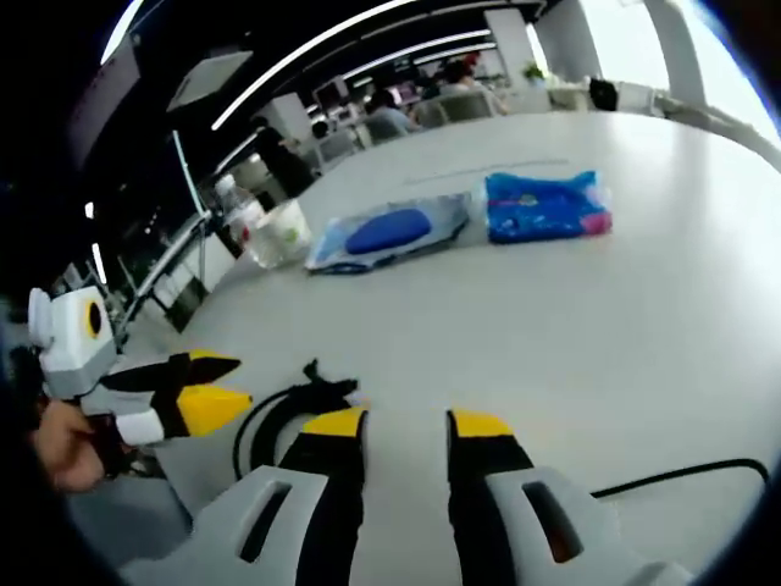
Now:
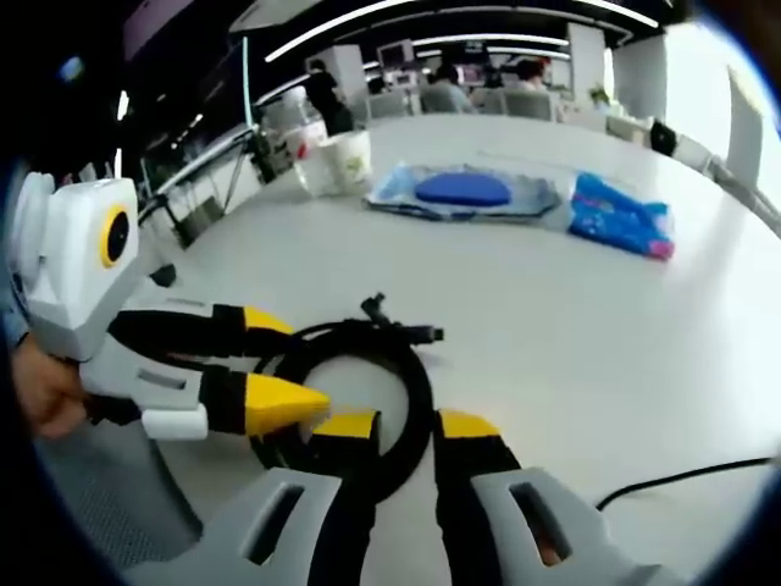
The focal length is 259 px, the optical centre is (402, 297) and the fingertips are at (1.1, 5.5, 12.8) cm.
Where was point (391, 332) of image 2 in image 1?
[327, 389]
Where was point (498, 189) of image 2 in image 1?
[419, 220]
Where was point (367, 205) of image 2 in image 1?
[309, 272]
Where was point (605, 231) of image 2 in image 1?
[527, 227]
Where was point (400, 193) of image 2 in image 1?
[334, 252]
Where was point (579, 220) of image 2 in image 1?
[495, 226]
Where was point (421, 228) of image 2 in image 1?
[358, 281]
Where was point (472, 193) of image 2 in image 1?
[396, 233]
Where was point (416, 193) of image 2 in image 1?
[347, 248]
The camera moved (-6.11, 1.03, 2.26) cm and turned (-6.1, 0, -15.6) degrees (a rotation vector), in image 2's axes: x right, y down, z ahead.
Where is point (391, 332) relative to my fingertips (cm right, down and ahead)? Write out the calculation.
Match in image 1: (327, 389)
Lens distortion: too large to triangulate
Estimated depth ≈ 14.8 cm
Right of the camera = (x - centre x) × depth / focal length = (391 - 402) × 14.8 / 259 = -0.6 cm
Down from the camera = (y - centre y) × depth / focal length = (332 - 297) × 14.8 / 259 = 2.0 cm
Offset = (right, down, depth) - fingertips = (-0.6, 2.0, 14.8) - (1.1, 5.5, 12.8) = (-1.7, -3.5, 2.0) cm
Between the fingers? no
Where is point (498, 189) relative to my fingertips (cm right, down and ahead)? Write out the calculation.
Match in image 1: (419, 220)
Lens distortion: too large to triangulate
Estimated depth ≈ 25.4 cm
Right of the camera ≈ 10.5 cm
Down from the camera ≈ -11.9 cm
Offset = (right, down, depth) - fingertips = (10.5, -11.9, 25.4) - (1.1, 5.5, 12.8) = (9.4, -17.4, 12.6) cm
Between the fingers? no
